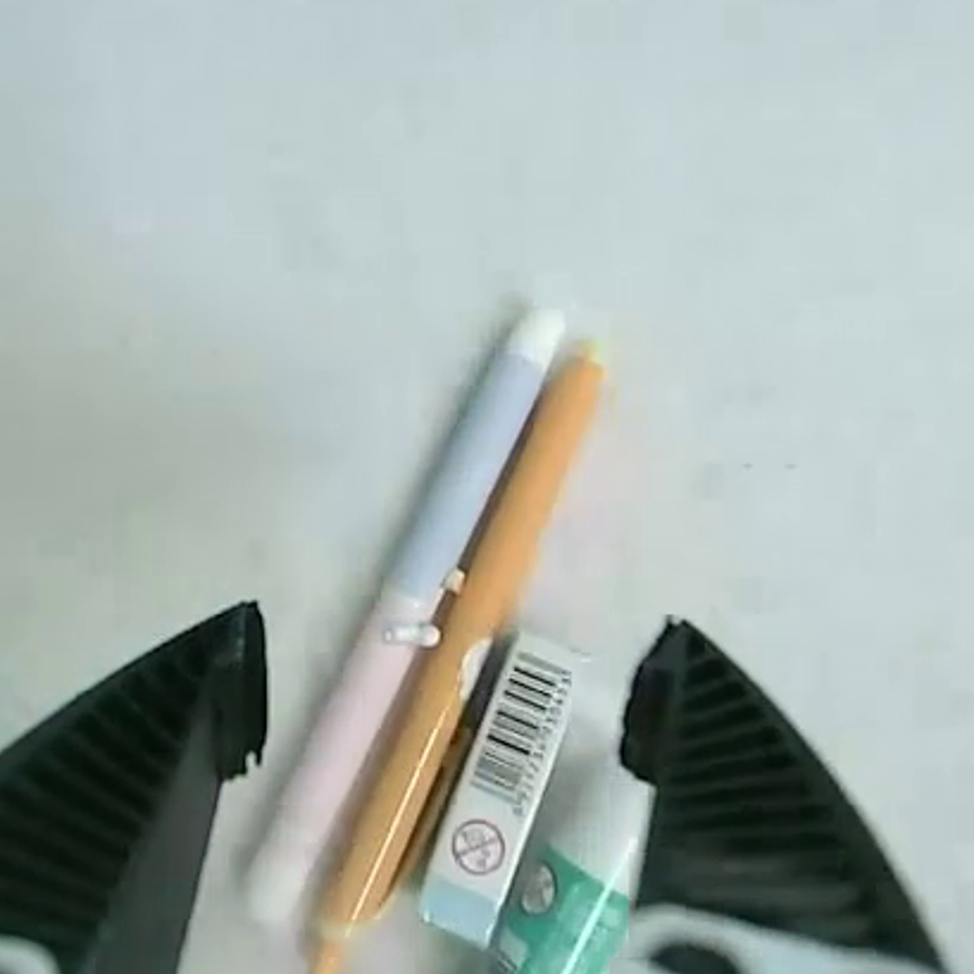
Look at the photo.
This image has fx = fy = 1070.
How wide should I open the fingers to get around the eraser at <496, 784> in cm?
1.6 cm
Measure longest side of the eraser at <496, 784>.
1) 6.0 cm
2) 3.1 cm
1) 6.0 cm
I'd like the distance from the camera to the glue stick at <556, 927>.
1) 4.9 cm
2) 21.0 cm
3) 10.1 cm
2) 21.0 cm
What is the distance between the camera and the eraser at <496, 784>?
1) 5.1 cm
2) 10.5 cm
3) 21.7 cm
3) 21.7 cm
